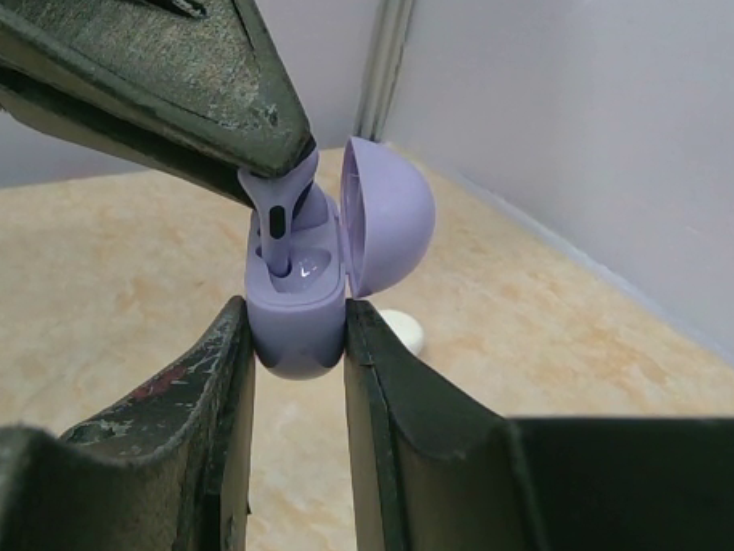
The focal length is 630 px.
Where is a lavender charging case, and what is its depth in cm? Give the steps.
Position in the image: (312, 244)
Opposite edges: (246, 263), (424, 253)
Size in pixels = √((424 - 246)² + (263 - 253)²) = 178 px
Physical size ≈ 3.7 cm
Depth = focal length · physical size / size in pixels = 630 · 3.7 / 178 = 13.1 cm
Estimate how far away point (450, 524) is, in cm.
5.2
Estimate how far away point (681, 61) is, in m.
0.569
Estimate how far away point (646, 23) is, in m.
0.589
